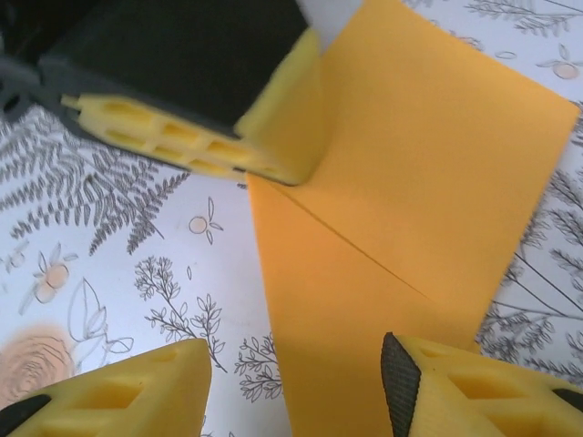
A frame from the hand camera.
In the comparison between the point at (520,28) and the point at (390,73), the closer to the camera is the point at (390,73).
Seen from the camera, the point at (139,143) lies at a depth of 3.7 inches.
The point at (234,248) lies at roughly 5.9 inches from the camera.
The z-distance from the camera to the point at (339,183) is 5.2 inches.
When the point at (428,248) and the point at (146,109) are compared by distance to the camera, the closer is the point at (146,109).
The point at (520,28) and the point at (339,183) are 5.1 inches apart.
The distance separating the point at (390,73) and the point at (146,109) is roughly 4.3 inches.
